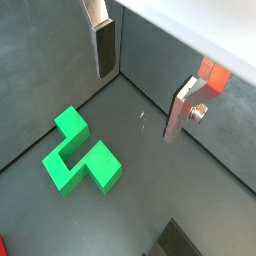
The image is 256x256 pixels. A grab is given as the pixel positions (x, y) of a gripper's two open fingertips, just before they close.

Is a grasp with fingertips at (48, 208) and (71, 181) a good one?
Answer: No

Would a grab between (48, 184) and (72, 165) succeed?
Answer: Yes

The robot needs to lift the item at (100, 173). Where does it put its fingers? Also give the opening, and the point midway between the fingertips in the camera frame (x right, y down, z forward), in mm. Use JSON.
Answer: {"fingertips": [[49, 187], [72, 164]], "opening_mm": 49, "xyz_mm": [-122, 67, 298]}

